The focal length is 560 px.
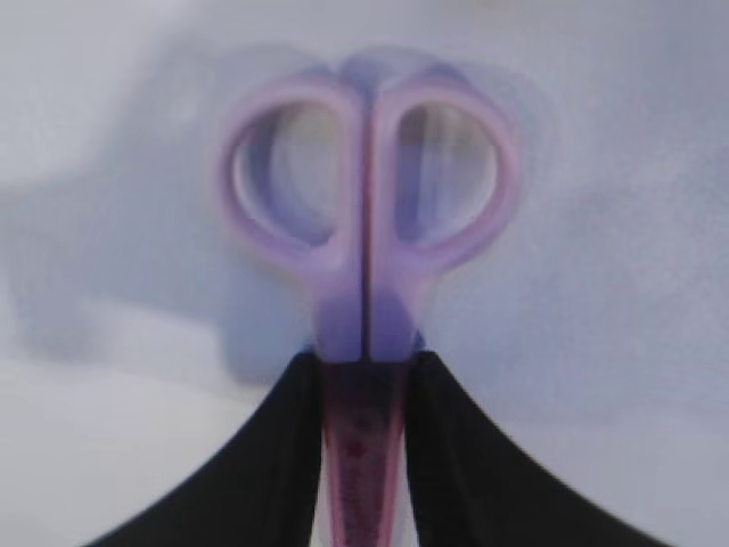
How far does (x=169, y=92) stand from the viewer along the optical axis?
0.098 meters

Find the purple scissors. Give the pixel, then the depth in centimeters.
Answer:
(365, 215), 8.8 centimeters

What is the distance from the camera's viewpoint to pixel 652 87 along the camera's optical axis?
0.100 m

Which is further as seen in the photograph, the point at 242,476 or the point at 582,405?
the point at 582,405

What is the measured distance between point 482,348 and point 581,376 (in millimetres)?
25

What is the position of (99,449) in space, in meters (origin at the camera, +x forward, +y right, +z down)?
(0.131, -0.062, 0.046)

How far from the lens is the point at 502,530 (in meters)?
0.061

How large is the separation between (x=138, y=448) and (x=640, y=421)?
0.387 feet

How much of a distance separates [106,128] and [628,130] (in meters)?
0.094

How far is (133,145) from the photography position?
0.101 m

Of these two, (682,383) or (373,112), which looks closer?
(373,112)

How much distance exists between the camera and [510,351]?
123mm

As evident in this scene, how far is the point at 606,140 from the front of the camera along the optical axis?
0.104 meters

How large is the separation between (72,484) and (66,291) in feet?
0.178

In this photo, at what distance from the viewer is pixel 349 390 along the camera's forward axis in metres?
0.104

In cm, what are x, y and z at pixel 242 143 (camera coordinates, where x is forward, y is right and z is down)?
(8.6, -1.9, -1.7)

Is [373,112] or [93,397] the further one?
[93,397]

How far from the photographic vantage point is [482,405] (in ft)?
0.426
